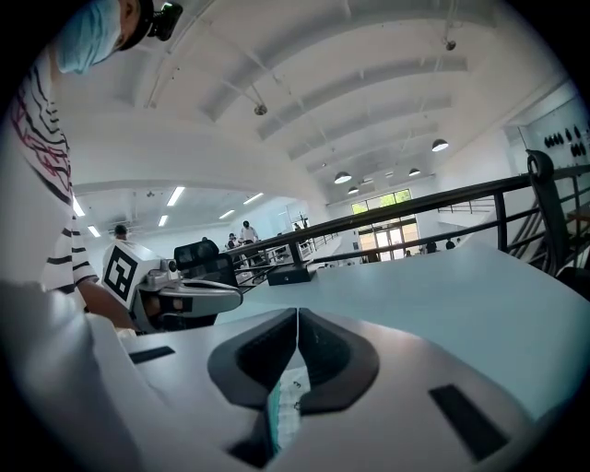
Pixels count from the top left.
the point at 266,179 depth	3.57 meters
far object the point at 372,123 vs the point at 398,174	the point at 398,174
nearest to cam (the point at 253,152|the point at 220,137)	the point at 220,137
